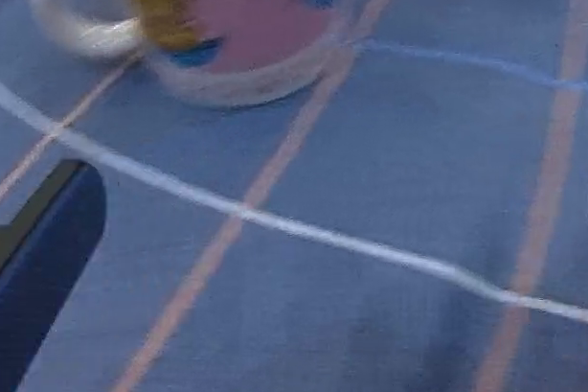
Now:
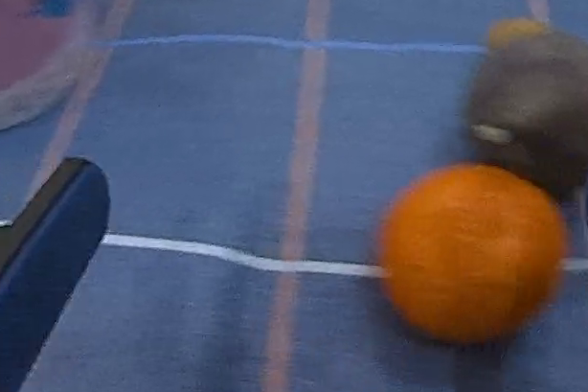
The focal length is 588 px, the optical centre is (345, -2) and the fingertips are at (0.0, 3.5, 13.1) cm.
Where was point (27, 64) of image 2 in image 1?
[282, 48]
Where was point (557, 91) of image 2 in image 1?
out of view
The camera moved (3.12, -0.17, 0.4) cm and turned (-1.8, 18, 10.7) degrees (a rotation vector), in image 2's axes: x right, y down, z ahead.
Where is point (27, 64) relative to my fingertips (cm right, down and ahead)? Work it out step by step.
Match in image 1: (282, 48)
Lens distortion: too large to triangulate
Depth by eye ≈ 18.8 cm
Right of the camera ≈ -11.4 cm
Down from the camera ≈ 2.4 cm
Offset = (right, down, depth) - fingertips = (-11.4, 2.4, 18.8) - (0.0, 3.5, 13.1) = (-11.4, -1.1, 5.7) cm
Between the fingers? no
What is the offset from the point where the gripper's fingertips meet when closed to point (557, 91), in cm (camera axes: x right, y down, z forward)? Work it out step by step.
Match in image 1: out of view, so can't triangulate
Depth by eye ≈ 14.8 cm
Right of the camera ≈ 5.6 cm
Down from the camera ≈ 2.5 cm
Offset = (right, down, depth) - fingertips = (5.6, 2.5, 14.8) - (0.0, 3.5, 13.1) = (5.6, -1.0, 1.7) cm
Between the fingers? no
